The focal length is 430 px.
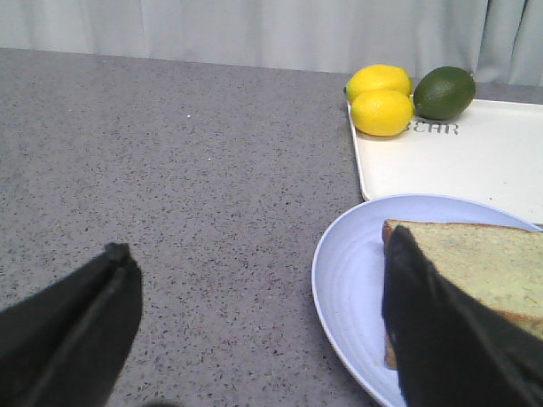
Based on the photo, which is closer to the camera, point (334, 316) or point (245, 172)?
point (334, 316)

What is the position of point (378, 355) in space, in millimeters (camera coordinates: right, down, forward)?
(72, 102, 302)

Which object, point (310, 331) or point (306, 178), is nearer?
point (310, 331)

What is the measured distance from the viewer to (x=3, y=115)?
0.528 metres

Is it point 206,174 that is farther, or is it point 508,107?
point 508,107

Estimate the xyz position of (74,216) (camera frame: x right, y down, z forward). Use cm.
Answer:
(-17.7, 1.2, 39.7)

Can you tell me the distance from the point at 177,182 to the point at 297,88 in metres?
0.281

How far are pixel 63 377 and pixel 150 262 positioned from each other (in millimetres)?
293

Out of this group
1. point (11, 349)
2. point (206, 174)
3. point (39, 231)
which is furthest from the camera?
point (206, 174)

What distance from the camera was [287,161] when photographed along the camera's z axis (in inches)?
19.10

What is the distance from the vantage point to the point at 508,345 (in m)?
0.073

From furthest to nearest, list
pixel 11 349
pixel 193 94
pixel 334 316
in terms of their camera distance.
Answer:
1. pixel 193 94
2. pixel 334 316
3. pixel 11 349

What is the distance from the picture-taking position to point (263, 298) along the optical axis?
338 millimetres

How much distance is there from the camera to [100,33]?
2.195 ft

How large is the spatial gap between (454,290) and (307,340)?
23.9 centimetres

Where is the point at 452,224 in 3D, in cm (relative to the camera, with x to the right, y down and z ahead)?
(13.8, 1.6, 33.4)

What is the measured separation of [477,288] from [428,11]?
50.6 centimetres

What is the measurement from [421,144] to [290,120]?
0.545 feet

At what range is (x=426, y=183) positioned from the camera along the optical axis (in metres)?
0.467

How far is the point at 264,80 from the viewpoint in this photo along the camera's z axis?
0.656 m

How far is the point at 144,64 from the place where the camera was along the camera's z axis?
67.7 centimetres

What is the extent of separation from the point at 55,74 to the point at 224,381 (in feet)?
1.756

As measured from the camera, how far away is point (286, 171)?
471 millimetres
